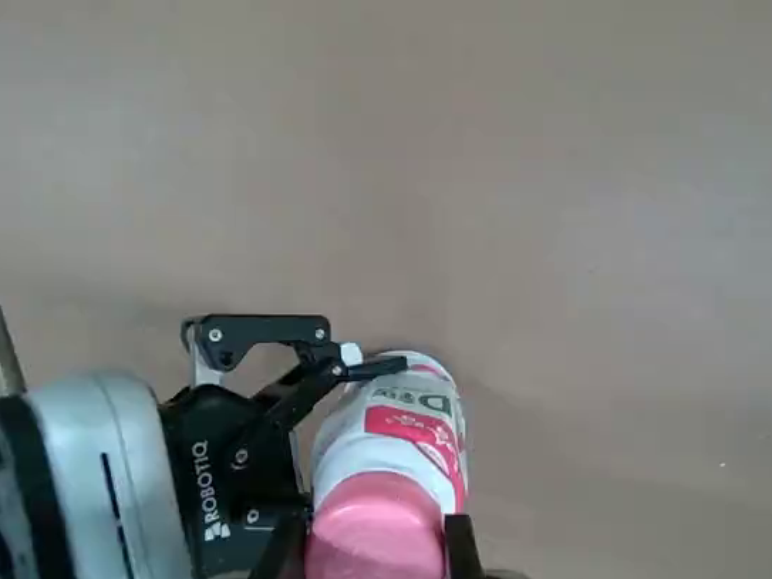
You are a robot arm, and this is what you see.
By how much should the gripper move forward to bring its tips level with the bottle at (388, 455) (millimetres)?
Estimated 20 millimetres.
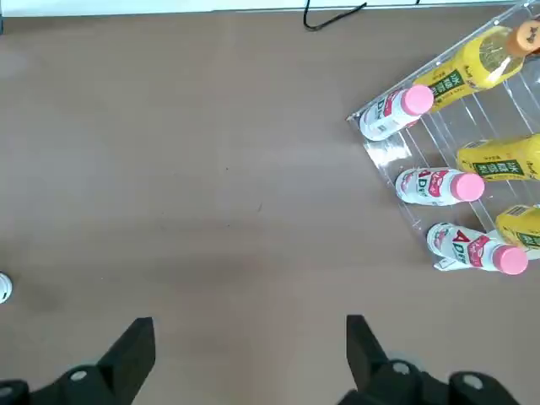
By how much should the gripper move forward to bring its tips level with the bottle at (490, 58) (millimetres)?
Estimated 233 millimetres.
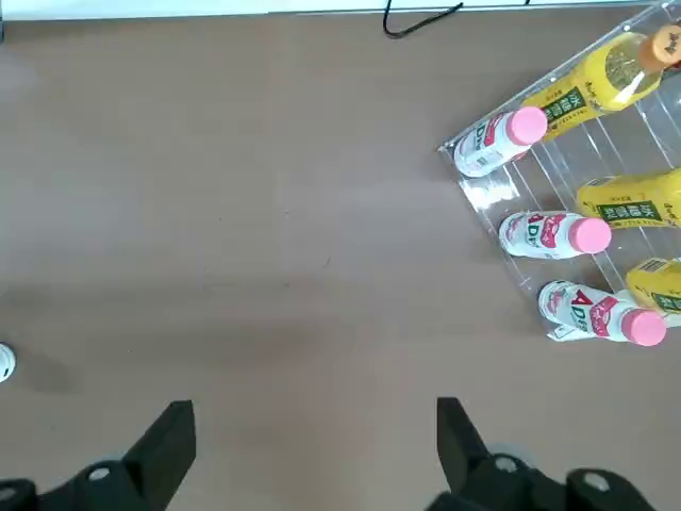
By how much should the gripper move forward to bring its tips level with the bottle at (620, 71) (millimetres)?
Estimated 233 millimetres.
